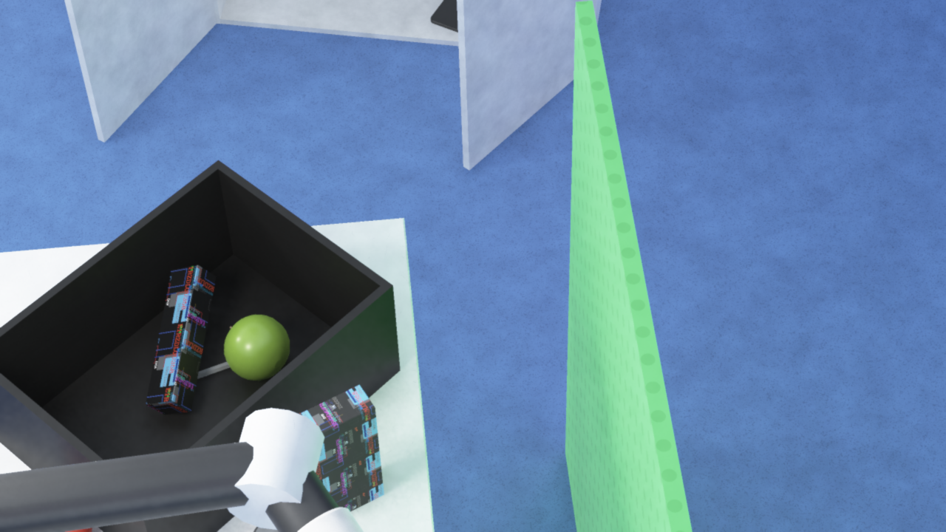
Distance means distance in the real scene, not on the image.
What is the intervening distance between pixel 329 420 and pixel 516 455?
0.943 metres

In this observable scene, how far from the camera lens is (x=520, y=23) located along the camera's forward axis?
3.428 m

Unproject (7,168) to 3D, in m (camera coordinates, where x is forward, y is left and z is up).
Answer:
(3.588, 0.813, 0.170)

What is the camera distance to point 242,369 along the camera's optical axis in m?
2.488

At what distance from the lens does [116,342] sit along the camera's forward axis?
8.428ft

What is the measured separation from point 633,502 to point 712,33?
164.6 cm

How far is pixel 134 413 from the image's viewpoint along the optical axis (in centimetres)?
251.2

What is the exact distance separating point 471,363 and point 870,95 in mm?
916

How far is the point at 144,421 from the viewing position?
98.58 inches

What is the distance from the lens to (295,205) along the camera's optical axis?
11.553 feet

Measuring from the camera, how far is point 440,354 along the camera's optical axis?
3.315 m

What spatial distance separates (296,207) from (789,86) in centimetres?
90.7

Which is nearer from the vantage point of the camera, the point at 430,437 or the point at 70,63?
the point at 430,437

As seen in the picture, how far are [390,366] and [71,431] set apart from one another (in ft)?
1.297

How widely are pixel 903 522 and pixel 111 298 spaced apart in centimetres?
128.7

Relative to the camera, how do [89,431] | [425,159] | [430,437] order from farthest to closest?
[425,159], [430,437], [89,431]

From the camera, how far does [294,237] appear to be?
2501 millimetres

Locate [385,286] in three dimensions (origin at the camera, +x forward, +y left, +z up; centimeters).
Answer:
(241.4, 10.3, -2.4)

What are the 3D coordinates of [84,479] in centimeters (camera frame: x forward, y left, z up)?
(185.9, 35.1, -19.3)

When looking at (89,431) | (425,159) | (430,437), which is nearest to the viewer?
(89,431)

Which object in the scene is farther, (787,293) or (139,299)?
(787,293)

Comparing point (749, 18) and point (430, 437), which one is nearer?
point (430, 437)

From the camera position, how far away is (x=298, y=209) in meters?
3.515
